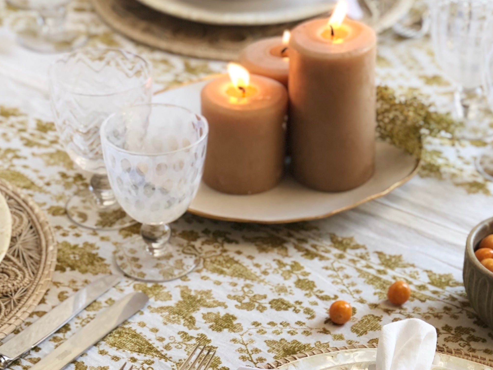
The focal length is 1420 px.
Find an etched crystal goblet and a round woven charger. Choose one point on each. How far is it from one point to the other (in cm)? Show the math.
Etched crystal goblet: at (84, 119), depth ≈ 119.8 cm
Round woven charger: at (229, 37), depth ≈ 148.0 cm
Gap in the image plane ≈ 18.5 cm
Depth gap = 148.0 - 119.8 = 28.2 cm
Distance = sqrt(gap in the image plane^2 + depth gap^2) = sqrt(18.5^2 + 28.2^2) = 33.7 cm
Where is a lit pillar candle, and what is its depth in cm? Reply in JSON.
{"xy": [332, 103], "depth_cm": 118.8}
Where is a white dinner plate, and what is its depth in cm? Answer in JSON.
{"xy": [230, 6], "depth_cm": 148.7}
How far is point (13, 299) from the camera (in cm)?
115.3
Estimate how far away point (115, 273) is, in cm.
118.4
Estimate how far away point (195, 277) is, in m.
1.184
